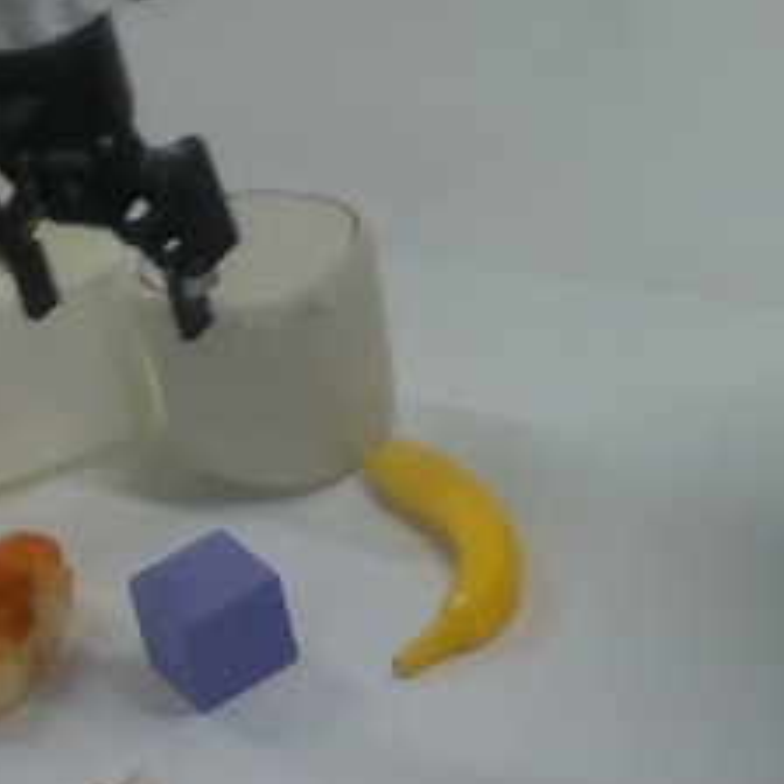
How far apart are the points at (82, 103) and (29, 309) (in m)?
0.148
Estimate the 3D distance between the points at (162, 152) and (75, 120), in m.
0.042
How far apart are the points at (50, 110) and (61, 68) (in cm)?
2.0
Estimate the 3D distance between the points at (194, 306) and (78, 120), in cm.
11.0
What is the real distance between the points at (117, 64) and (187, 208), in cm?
7.2
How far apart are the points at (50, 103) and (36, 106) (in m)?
0.006
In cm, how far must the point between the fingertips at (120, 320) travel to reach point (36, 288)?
4.7
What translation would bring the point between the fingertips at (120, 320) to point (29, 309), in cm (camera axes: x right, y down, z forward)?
-4.7, -0.5, 0.6
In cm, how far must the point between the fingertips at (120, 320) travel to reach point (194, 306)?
5.7
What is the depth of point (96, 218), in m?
0.994
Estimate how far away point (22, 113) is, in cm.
94.7
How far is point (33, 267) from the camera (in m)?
1.057
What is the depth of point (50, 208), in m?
1.011
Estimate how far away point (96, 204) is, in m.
0.988
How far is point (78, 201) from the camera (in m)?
0.988
